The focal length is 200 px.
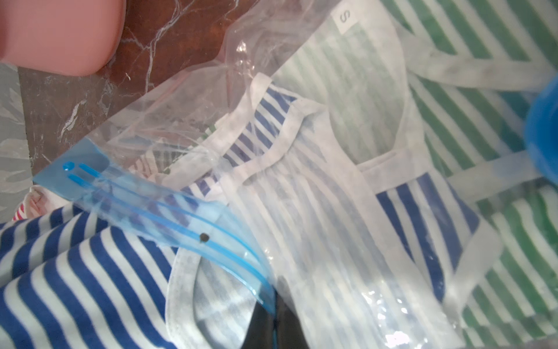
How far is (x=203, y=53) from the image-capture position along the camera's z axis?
7.22 inches

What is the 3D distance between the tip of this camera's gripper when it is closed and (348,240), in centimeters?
4.3

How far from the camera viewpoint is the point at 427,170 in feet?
0.33

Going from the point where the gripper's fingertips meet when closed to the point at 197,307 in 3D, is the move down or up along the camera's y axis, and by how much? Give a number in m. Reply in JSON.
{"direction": "down", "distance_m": 0.023}

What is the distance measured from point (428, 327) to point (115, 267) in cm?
16.5

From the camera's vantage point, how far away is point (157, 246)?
0.12 m

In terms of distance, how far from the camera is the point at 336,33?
0.12 m

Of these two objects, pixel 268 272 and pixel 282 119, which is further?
pixel 282 119

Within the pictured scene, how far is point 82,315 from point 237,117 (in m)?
0.15

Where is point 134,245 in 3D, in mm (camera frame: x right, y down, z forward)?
(-85, 40, 120)

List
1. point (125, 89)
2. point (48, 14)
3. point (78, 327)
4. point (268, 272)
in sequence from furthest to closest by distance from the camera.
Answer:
point (125, 89)
point (48, 14)
point (78, 327)
point (268, 272)

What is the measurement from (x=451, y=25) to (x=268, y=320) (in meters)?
0.15

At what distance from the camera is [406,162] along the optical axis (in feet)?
0.34

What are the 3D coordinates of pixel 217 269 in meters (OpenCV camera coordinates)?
(-0.033, 0.052, 0.116)

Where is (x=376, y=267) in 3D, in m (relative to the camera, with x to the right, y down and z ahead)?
(0.048, 0.040, 0.091)

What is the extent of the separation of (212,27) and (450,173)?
0.21 metres

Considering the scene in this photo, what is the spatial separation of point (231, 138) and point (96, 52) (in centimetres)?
21.5

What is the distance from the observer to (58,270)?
111mm

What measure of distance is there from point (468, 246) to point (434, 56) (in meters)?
0.09

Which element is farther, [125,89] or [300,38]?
[125,89]

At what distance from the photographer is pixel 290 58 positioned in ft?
0.44

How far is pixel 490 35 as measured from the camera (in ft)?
0.31

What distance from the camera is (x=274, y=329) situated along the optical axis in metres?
0.07

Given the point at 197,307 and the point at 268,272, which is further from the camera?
the point at 197,307

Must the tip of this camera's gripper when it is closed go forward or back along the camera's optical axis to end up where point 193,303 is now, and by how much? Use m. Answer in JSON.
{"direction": "forward", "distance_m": 0.021}

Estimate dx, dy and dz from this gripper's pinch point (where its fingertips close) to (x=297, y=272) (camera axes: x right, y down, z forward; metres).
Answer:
(0.012, -0.006, 0.001)

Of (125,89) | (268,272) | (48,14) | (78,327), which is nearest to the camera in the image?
(268,272)
